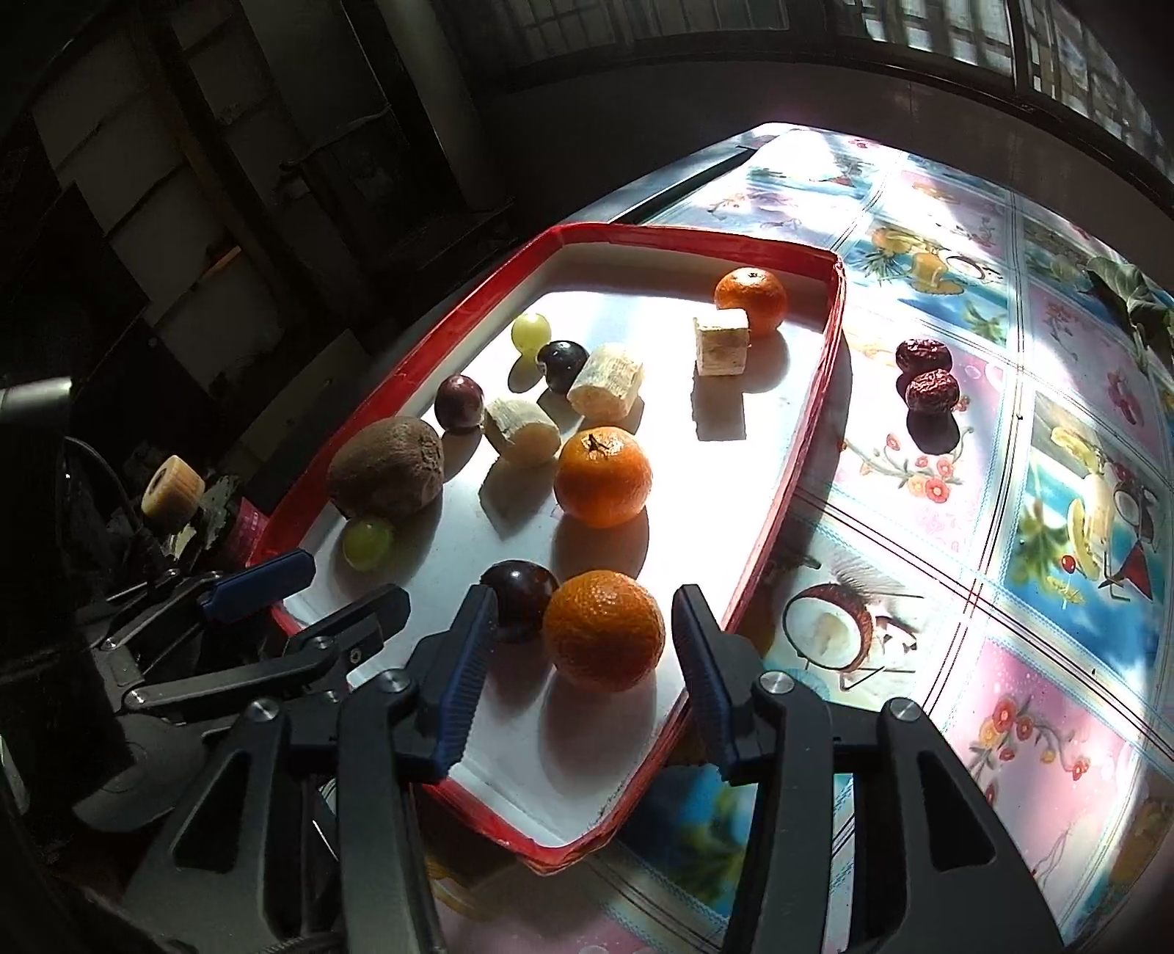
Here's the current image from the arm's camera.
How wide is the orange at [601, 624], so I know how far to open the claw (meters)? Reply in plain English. The orange at [601, 624] is roughly 0.034 m across.
